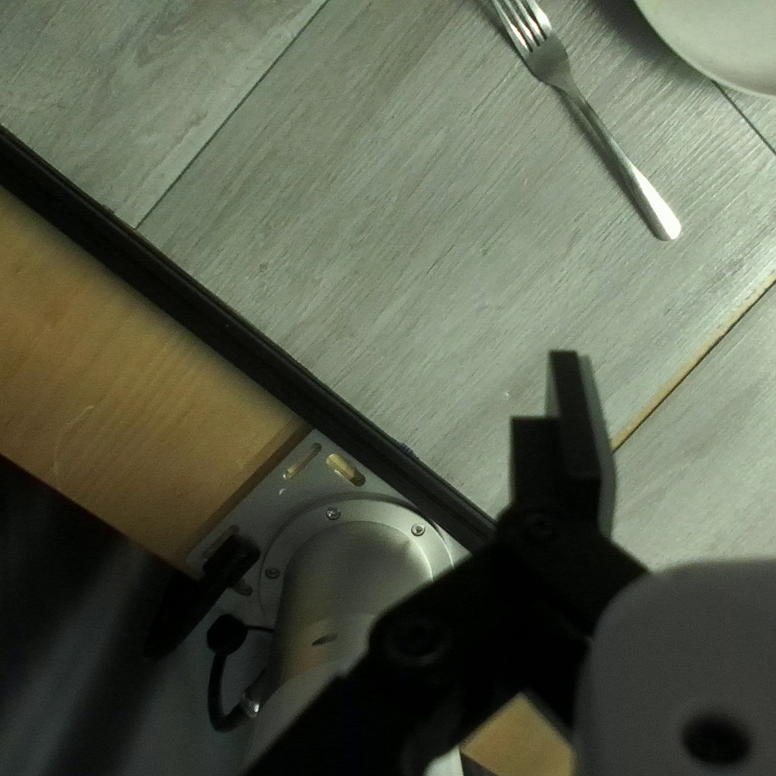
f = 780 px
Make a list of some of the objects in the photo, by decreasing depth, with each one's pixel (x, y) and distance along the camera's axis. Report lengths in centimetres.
1. black clamp: [186, 601]; 49.1 cm
2. silver fork: [527, 34]; 43.7 cm

